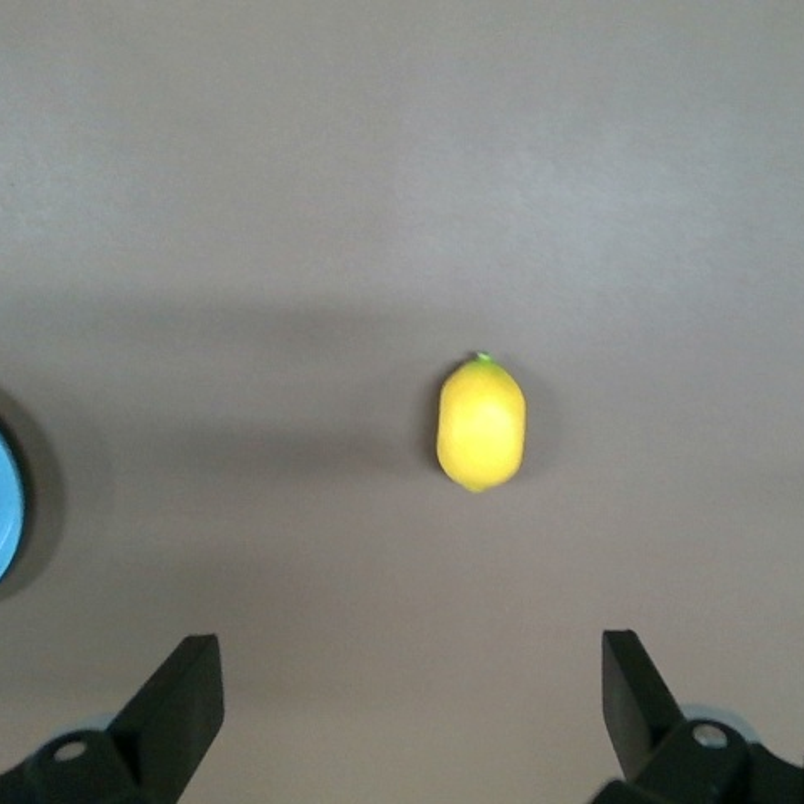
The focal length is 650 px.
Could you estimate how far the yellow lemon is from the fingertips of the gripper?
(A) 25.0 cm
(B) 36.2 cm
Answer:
(A) 25.0 cm
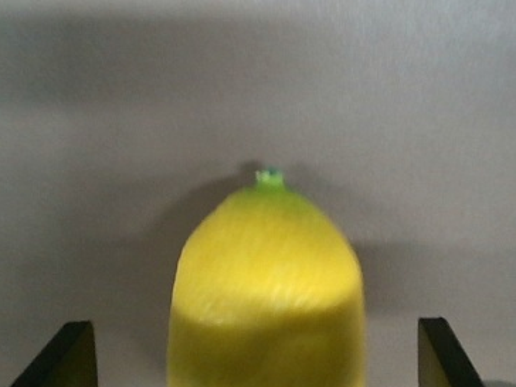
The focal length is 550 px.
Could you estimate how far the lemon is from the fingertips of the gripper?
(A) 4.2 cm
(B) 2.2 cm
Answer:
(B) 2.2 cm
